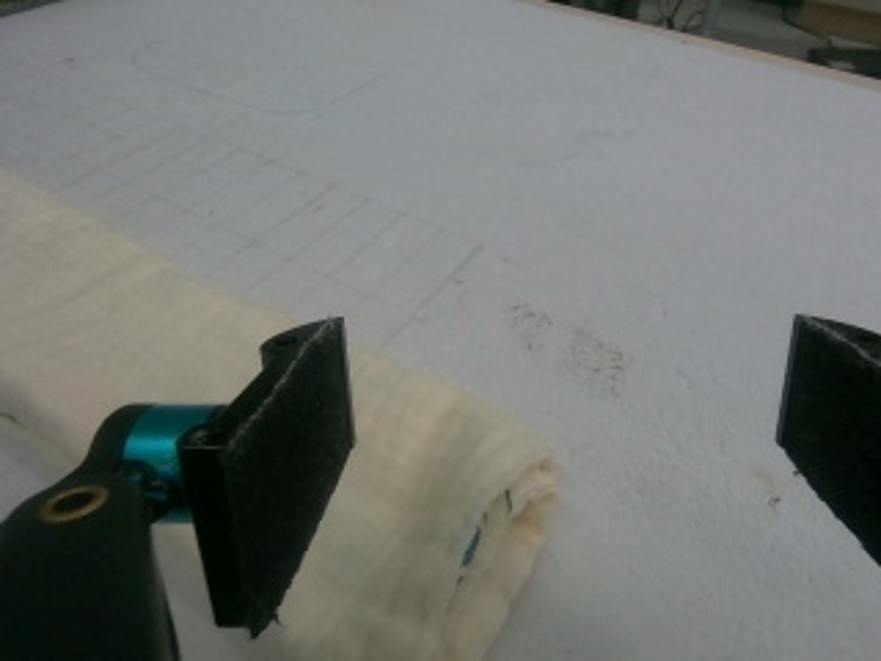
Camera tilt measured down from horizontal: 46°
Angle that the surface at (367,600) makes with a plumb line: 63°
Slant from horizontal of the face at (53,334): 3°
